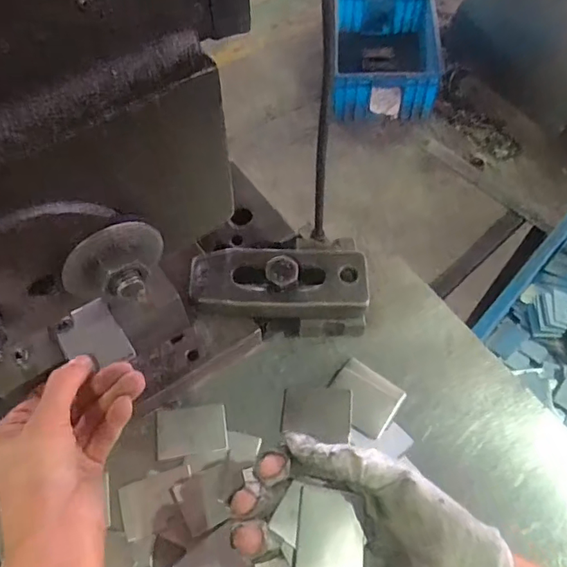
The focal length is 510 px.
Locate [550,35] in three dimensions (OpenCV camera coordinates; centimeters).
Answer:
(73.8, -68.7, 141.5)

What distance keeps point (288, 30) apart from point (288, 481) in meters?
1.761

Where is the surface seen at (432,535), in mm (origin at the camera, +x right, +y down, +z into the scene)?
(70, 118, 240)

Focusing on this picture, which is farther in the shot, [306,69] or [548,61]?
[306,69]

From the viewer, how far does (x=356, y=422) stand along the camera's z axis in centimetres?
35.9

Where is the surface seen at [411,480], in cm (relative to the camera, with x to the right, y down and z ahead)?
(6.3, 9.7, 25.1)

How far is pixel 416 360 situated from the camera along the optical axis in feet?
1.292

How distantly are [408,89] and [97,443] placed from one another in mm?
1456

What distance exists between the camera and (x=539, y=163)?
5.197 feet

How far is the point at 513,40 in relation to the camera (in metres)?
1.559

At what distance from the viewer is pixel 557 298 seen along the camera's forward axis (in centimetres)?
66.3

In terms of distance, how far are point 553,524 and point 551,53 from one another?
147.7cm

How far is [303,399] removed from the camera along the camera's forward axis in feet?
1.229

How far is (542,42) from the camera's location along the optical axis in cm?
145.7

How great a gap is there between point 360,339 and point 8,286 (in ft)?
0.900

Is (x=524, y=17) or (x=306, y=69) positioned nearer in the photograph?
(x=524, y=17)

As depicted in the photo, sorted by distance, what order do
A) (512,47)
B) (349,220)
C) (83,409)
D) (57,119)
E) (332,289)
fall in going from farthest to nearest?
(512,47) → (349,220) → (332,289) → (83,409) → (57,119)

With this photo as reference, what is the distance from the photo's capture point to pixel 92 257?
0.597 feet

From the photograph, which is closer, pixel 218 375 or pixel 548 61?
pixel 218 375

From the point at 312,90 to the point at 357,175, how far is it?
0.430 m

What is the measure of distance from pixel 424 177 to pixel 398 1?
71.2 centimetres

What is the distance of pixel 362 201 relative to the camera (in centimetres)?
141.6

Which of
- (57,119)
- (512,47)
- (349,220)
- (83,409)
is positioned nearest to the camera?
(57,119)
